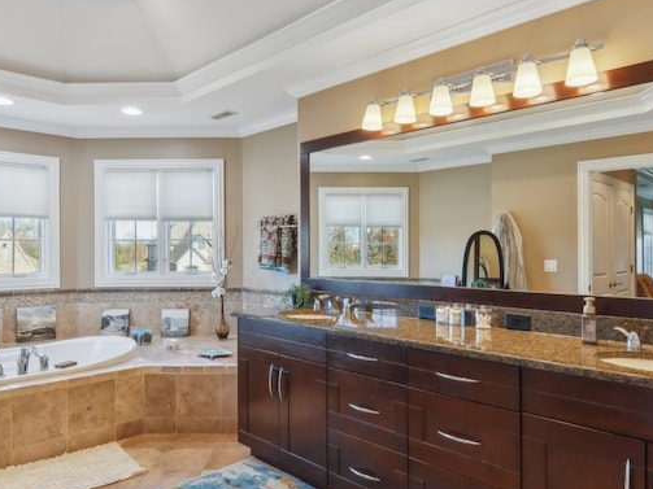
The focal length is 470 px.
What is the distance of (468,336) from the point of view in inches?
88.0

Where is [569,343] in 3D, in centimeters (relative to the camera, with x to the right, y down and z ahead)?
(105, 43, 208)

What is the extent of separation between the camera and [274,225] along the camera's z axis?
4051 millimetres

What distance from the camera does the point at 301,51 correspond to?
286cm

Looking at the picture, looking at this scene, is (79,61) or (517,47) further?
(79,61)

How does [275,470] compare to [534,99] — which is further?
[275,470]

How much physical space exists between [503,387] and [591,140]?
1230 mm

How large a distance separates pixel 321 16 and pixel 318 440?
2358mm

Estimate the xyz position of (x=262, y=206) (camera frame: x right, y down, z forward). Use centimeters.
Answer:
(-58, -34, 432)

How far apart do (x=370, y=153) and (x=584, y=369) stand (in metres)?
1.86

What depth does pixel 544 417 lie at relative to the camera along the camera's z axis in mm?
1745

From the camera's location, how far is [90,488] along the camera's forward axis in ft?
8.76

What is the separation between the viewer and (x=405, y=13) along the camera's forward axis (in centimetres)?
243

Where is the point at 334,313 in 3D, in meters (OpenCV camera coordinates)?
(0.05, 0.45, 3.09)

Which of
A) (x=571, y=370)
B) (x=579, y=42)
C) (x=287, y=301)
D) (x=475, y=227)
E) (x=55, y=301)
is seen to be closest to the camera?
(x=571, y=370)

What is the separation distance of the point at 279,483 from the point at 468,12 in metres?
2.77

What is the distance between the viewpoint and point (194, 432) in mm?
3459

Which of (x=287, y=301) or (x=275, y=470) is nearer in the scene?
(x=275, y=470)

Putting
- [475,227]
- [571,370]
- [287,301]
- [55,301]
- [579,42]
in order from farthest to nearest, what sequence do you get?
[55,301], [287,301], [475,227], [579,42], [571,370]

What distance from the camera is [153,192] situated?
4.56 meters

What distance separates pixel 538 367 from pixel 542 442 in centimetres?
28

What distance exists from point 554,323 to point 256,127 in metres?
3.08

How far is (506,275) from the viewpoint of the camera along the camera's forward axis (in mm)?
2477
